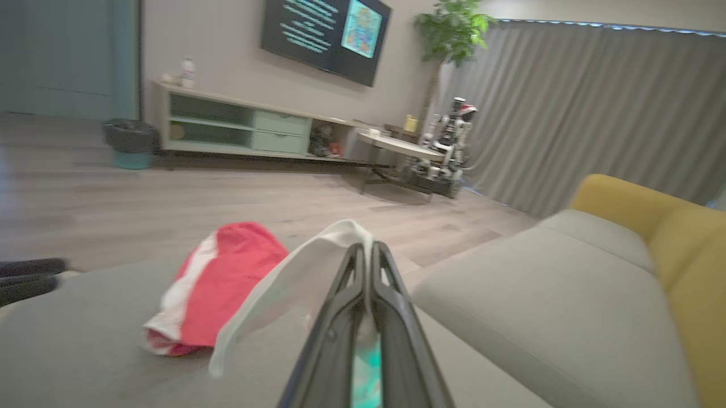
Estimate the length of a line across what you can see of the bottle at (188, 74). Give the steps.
True size ≈ 18.0 cm
Opposite edges: (188, 58), (188, 88)
Size in pixels = 88 − 58 = 30 px
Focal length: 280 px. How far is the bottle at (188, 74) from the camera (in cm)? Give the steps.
Distance = focal length × true size ÷ size in pixels = 280 × 18.0 ÷ 30 = 168.0 cm
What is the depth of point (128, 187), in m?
1.454
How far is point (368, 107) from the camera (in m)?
3.097
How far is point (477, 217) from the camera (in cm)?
263.2
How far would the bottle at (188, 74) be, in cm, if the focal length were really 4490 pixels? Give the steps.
Distance = focal length × true size ÷ size in pixels = 4490 × 18.0 ÷ 30 = 2694.0 cm
